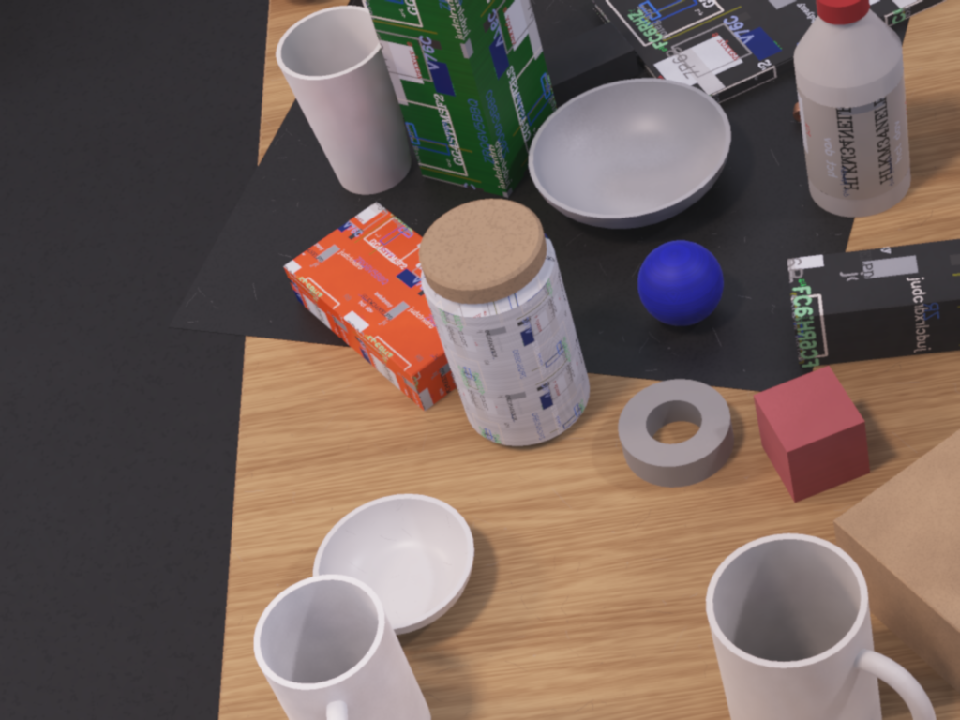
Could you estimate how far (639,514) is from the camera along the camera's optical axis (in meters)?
1.043

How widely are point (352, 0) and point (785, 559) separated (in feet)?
2.272

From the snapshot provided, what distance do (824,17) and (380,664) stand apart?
1.484 feet

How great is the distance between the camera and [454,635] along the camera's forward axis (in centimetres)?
101.6

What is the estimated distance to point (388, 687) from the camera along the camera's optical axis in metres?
0.922

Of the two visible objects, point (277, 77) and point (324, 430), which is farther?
point (277, 77)

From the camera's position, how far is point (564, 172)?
1227 millimetres

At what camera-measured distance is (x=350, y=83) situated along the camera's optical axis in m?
1.189

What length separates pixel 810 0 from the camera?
4.231ft

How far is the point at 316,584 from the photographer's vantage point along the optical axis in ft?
3.082

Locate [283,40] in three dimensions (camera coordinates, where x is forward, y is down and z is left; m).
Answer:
(1.219, -0.208, 0.128)

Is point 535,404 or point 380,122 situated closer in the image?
point 535,404

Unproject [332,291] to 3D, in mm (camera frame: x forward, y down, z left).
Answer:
(1167, -43, 92)

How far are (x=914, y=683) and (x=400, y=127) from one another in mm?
567

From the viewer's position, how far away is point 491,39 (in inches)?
46.00

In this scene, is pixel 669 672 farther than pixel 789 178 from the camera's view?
No

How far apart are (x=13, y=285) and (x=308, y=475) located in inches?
65.40
